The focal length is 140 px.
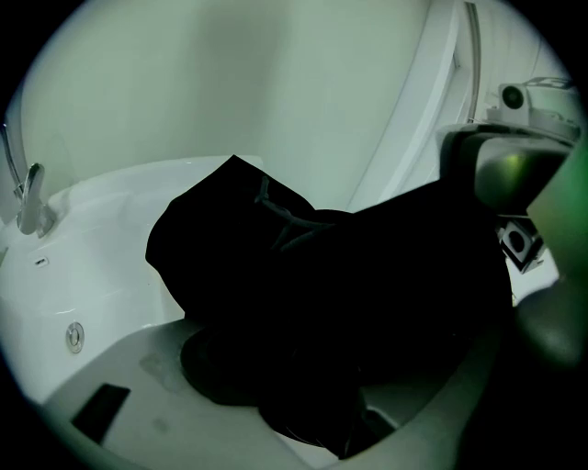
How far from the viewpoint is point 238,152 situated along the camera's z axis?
0.37 metres

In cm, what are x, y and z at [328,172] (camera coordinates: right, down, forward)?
(16.3, -30.8, 63.8)

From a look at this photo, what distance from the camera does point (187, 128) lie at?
24.1cm

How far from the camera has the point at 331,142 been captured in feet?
1.71

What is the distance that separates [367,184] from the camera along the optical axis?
32.65 inches

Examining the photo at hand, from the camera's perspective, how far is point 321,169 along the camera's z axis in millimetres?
601

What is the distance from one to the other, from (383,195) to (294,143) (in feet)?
2.26

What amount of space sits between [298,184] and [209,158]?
40.7 centimetres

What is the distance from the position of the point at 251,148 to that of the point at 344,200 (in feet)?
2.32

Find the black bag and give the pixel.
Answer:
(303,276)

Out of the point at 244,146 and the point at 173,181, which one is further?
the point at 244,146

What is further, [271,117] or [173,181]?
[271,117]

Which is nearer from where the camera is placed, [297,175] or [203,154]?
[203,154]

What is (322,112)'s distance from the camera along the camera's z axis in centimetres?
40.2

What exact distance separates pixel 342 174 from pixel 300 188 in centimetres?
27.6

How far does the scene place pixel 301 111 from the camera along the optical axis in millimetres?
369

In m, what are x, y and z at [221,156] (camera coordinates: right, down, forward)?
(-0.160, -0.170, 0.258)

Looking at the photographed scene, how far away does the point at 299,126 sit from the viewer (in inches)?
15.97
